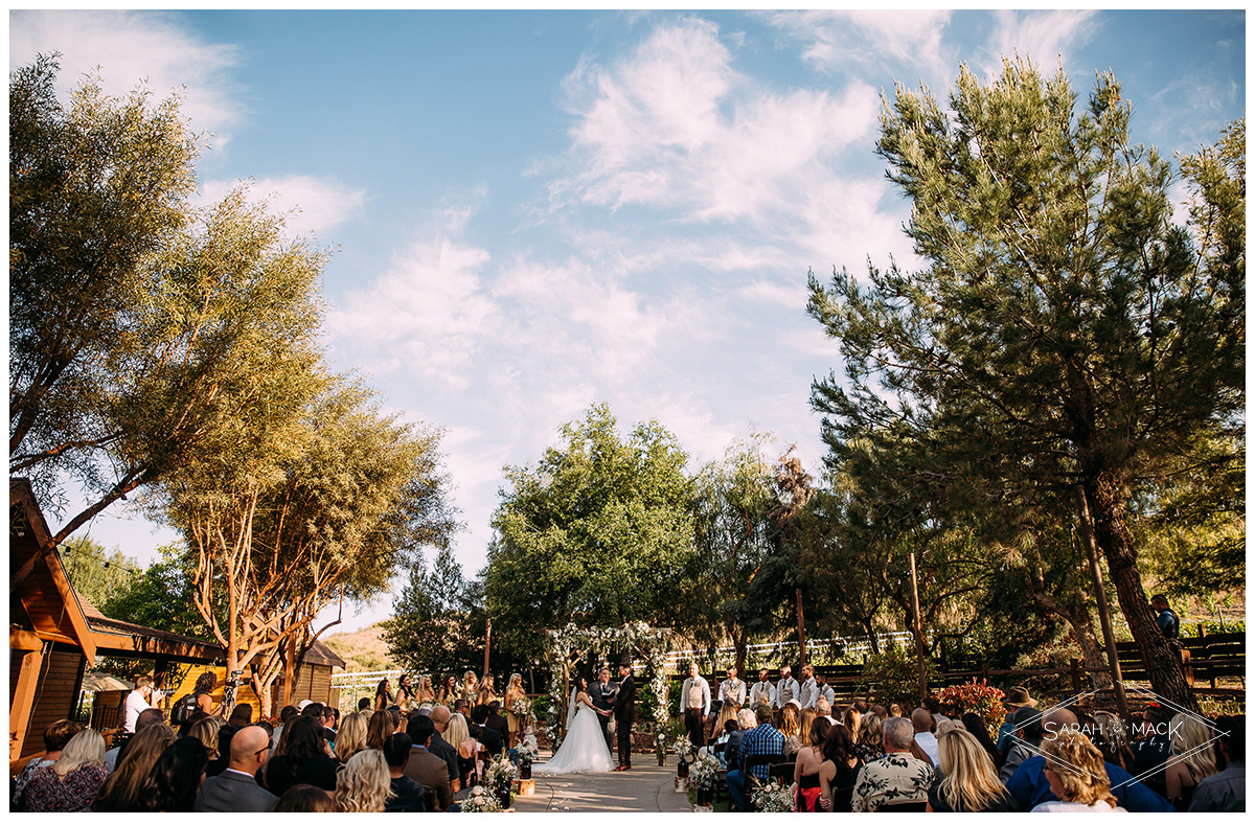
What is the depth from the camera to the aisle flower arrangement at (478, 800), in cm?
639.1
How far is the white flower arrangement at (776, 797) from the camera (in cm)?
633.6
